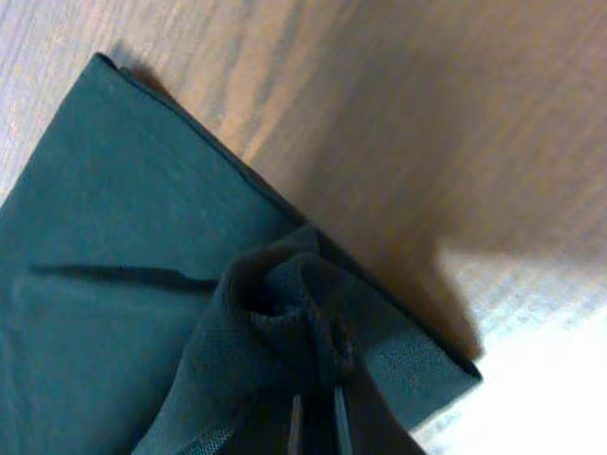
Compare the depth of point 1,229 and point 438,259. Which is farther? Answer: Point 1,229.
Compare the depth of point 345,78 and point 39,114. Which is farther? Answer: Point 39,114.
Compare the depth of point 516,303 and point 178,197. Which is farther? Answer: Point 178,197.
